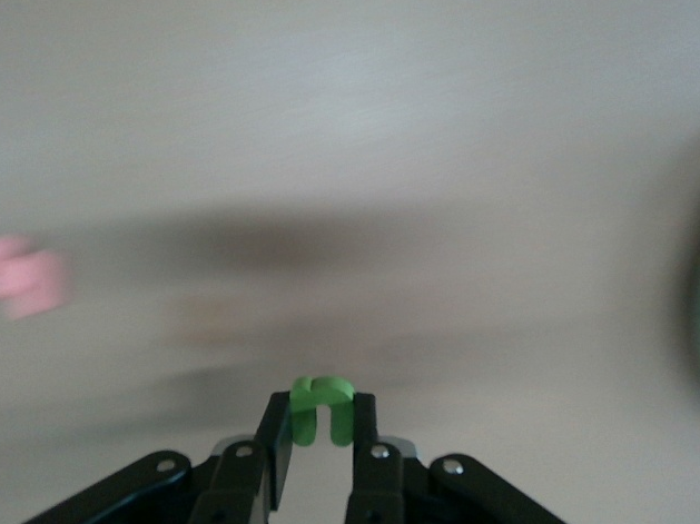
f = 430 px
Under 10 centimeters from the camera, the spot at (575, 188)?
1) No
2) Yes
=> 1
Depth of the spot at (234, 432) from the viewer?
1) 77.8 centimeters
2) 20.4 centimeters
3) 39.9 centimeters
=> 2
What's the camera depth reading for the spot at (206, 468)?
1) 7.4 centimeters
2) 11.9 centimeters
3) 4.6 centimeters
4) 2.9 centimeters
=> 2
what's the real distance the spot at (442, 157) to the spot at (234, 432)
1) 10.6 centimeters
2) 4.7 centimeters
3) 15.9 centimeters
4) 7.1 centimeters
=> 3
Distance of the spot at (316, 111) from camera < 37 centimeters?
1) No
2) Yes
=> 2
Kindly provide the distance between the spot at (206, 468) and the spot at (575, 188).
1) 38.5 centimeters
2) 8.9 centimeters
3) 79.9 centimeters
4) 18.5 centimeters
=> 4
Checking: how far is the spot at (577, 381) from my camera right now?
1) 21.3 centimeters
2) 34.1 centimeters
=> 1
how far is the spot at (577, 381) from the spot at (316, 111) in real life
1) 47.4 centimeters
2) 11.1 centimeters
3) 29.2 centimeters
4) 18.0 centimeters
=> 4
